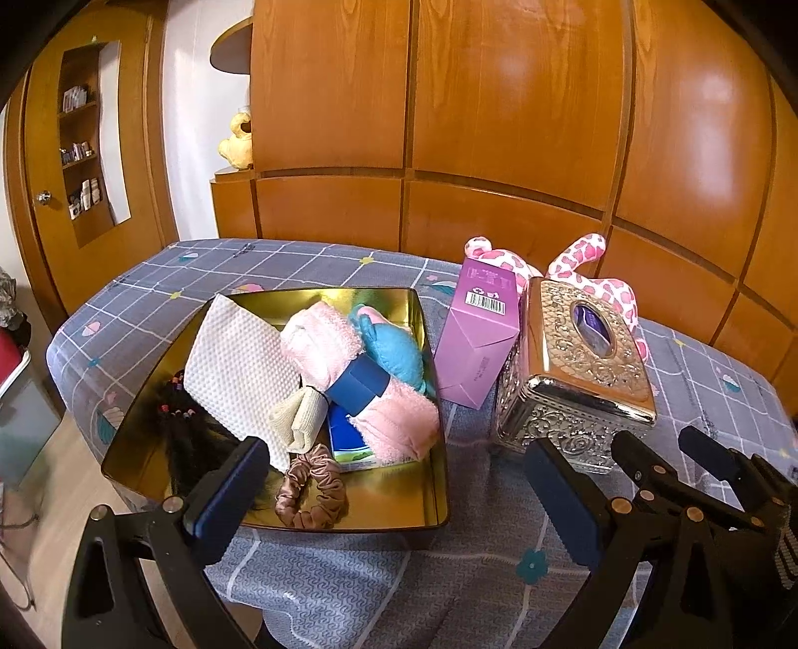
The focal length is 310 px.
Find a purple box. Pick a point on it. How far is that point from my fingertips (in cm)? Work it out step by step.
Where the fingertips would meet: pixel (396, 428), depth: about 13.1 cm
Purple box: pixel (480, 330), depth: about 23.7 cm
Forward = object depth - fingertip depth = 23.7 - 13.1 = 10.6 cm
Right of the fingertips: about 6.6 cm
Down from the fingertips: about -4.9 cm
Straight-line distance = sqrt(forward^2 + right^2 + down^2) = sqrt(10.6^2 + 6.6^2 + (-4.9)^2) = 13.4 cm
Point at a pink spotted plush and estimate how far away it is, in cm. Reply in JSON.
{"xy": [478, 248], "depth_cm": 35.6}
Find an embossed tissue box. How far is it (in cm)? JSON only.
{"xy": [574, 384], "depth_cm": 17.7}
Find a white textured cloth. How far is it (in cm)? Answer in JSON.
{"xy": [298, 418], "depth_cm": 20.1}
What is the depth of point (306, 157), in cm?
54.3
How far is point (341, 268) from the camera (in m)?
0.518
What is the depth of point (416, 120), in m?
0.438
